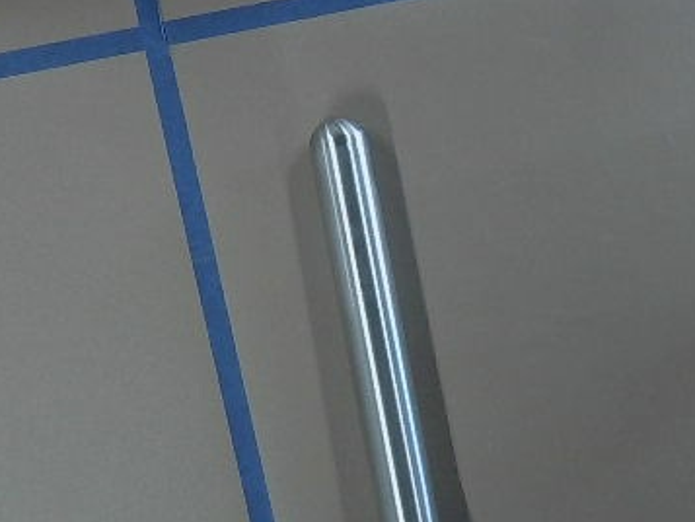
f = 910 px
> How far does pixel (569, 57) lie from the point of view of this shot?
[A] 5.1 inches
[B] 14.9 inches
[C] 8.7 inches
[B]
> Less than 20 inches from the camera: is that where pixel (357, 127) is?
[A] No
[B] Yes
[B]
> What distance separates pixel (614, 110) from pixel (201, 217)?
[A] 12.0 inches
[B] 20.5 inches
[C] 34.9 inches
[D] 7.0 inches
[D]
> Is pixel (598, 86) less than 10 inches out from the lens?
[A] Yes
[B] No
[B]
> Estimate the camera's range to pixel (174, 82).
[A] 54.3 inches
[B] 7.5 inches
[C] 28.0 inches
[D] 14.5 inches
[D]
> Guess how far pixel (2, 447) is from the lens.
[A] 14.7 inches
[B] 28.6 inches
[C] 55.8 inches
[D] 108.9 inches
[A]
